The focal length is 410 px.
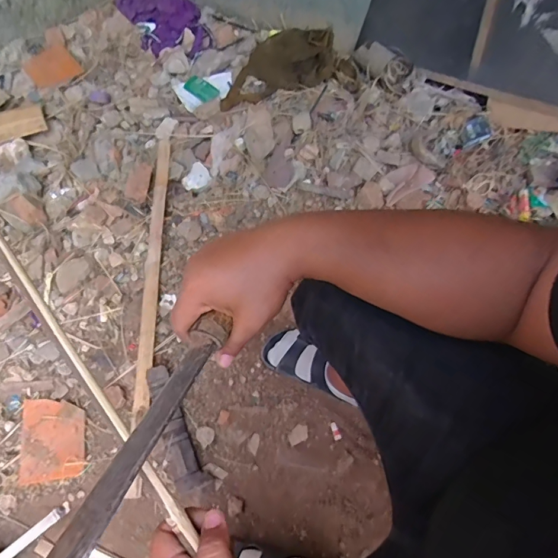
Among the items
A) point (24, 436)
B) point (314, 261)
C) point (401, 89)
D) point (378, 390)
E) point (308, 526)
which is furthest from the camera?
point (401, 89)

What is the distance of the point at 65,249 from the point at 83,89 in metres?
0.486

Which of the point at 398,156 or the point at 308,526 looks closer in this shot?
the point at 308,526

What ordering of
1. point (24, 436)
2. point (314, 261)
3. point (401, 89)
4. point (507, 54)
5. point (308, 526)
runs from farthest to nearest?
point (401, 89)
point (507, 54)
point (24, 436)
point (308, 526)
point (314, 261)

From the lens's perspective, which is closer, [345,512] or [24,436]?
[345,512]

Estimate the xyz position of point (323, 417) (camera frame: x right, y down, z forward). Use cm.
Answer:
(8.5, 26.8, 78.5)

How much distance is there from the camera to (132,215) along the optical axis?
96.5 centimetres

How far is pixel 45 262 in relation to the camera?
0.909 meters

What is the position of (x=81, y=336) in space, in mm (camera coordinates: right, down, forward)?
(-418, 122, 858)

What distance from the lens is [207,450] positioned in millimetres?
770

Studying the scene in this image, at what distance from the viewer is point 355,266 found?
0.331 meters

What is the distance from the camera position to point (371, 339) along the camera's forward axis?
405mm

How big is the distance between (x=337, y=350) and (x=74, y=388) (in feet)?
2.064

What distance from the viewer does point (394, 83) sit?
41.70 inches

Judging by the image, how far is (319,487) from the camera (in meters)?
0.730

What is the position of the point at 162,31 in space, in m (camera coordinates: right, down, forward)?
(-0.343, -0.726, 1.190)

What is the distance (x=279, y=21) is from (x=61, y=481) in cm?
126.9

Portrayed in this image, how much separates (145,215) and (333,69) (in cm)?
65.0

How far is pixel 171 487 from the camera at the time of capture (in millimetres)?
727

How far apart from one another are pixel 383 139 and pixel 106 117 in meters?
0.720

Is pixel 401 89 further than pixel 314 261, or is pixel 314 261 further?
pixel 401 89

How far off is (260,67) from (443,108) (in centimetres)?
49.7

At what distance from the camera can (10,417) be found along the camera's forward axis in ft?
2.609
